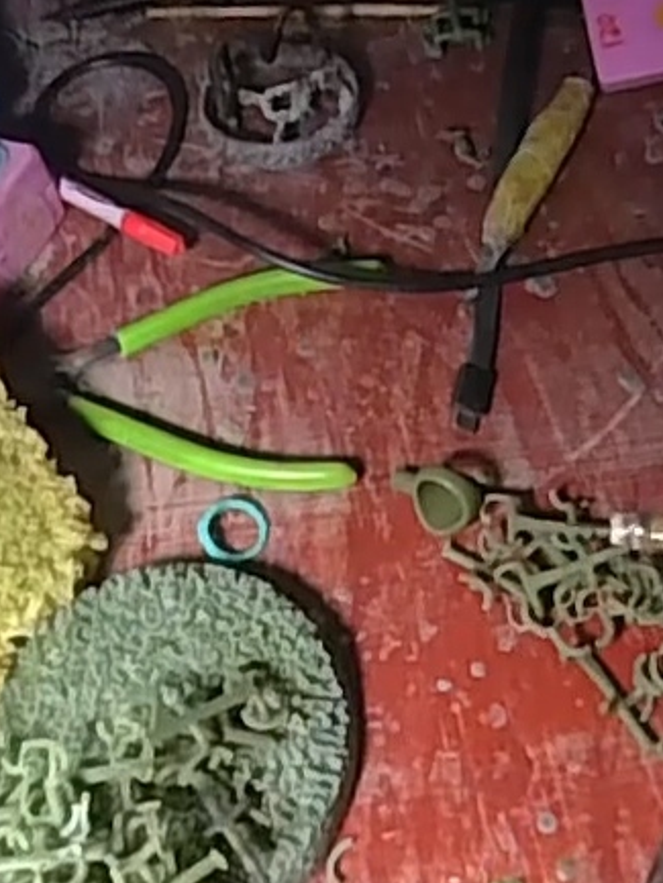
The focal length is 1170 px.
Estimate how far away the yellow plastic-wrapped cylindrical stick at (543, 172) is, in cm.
47.4
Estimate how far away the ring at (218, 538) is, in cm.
38.5
